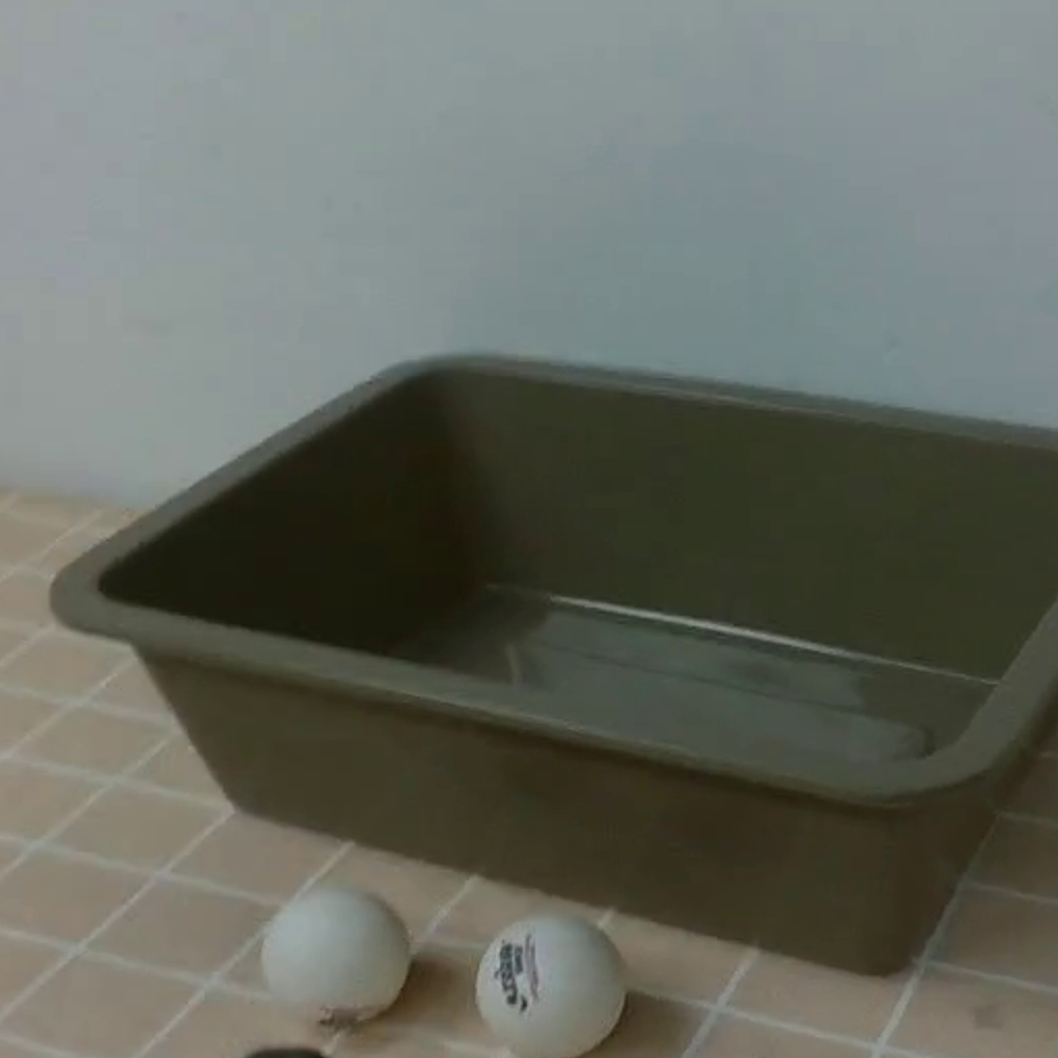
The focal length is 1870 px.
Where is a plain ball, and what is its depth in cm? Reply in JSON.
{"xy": [550, 990], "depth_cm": 48.9}
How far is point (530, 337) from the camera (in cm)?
72.0
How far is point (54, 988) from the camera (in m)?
0.550
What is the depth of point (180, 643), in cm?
54.3
